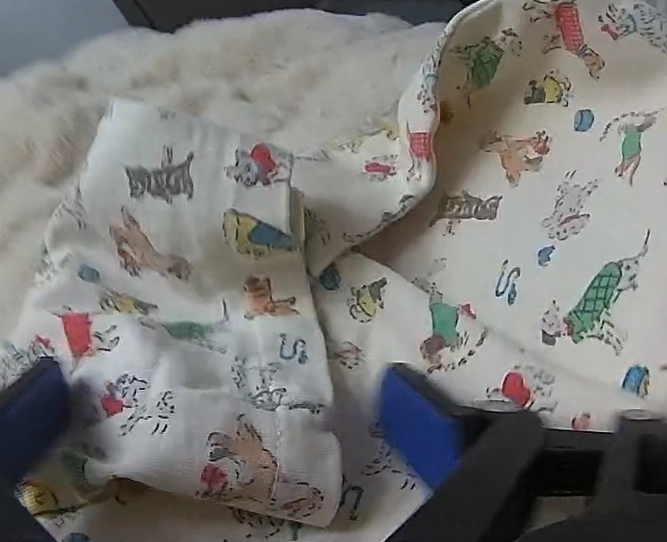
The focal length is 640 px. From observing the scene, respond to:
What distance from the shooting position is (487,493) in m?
0.08

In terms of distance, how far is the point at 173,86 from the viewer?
0.53 m

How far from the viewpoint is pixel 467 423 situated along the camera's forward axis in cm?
10.6

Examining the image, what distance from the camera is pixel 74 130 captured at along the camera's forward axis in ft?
1.55

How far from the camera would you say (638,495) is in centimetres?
7.7

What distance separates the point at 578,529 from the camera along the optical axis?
73 mm

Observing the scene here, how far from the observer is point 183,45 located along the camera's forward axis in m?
0.58
